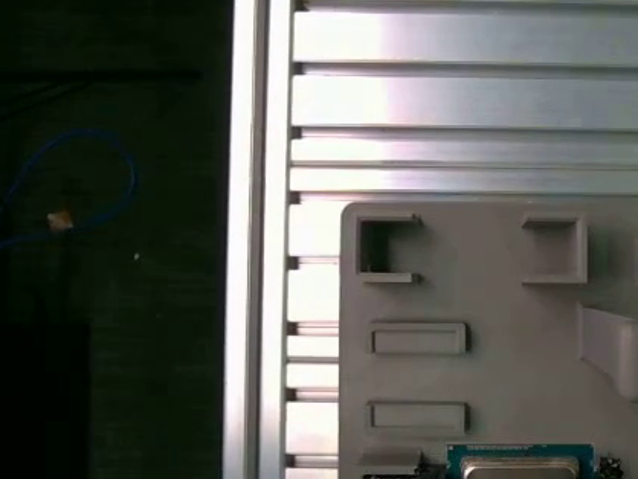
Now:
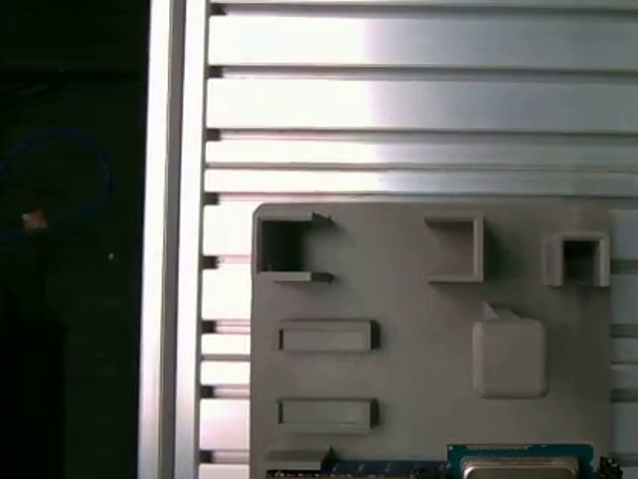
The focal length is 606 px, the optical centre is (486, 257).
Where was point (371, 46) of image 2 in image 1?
[459, 43]
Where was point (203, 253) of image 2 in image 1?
[289, 254]
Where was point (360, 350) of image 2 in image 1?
[454, 352]
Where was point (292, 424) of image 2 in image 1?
[384, 428]
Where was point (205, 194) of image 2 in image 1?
[290, 193]
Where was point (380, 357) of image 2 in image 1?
[471, 360]
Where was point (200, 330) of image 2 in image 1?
[286, 331]
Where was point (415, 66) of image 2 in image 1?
[504, 63]
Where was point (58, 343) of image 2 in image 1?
[84, 344]
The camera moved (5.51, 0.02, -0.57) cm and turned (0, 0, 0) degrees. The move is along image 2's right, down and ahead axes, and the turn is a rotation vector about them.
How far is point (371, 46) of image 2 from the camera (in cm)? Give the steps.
Same point in image 1: (459, 43)
Lens distortion: small
Without the rotation = (459, 43) rotated by (0, 0, 0) degrees = (459, 43)
Disparity in x = 459 - 371 = 88 px
Pixels from centre = 459 - 486 = -27 px
Depth = (focal length * move right - pixels from centre * move ahead) / disparity = (606 * 5.51 - (-27) * (-0.57)) / 88 = (3339.06 - 15.39) / 88 = 3323.67 / 88 = 37.8 cm
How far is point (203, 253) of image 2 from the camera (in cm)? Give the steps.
Same point in image 1: (289, 254)
Lens distortion: small
Without the rotation = (289, 254) rotated by (0, 0, 0) degrees = (289, 254)
Disparity in x = 289 - 203 = 86 px
Pixels from centre = 289 - 486 = -197 px
Depth = (focal length * move right - pixels from centre * move ahead) / disparity = (606 * 5.51 - (-197) * (-0.57)) / 86 = (3339.06 - 112.29) / 86 = 3226.77 / 86 = 37.5 cm
